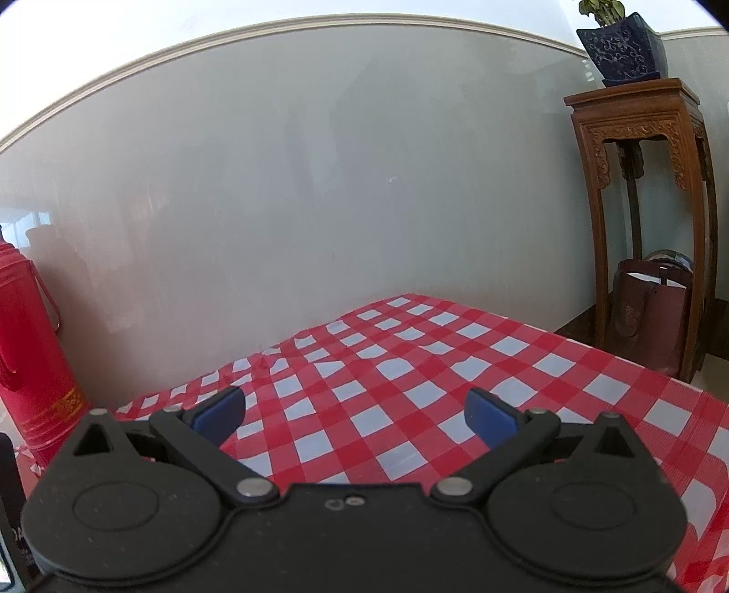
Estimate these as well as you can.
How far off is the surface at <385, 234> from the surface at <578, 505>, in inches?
~21.9 in
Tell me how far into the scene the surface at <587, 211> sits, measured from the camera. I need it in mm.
756 mm, roughly.
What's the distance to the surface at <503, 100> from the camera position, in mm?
606 mm from the camera.
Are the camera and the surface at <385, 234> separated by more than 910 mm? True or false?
false
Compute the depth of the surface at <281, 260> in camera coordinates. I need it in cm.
52.5 cm.
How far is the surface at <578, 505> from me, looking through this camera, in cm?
Estimated at 4.4 cm.
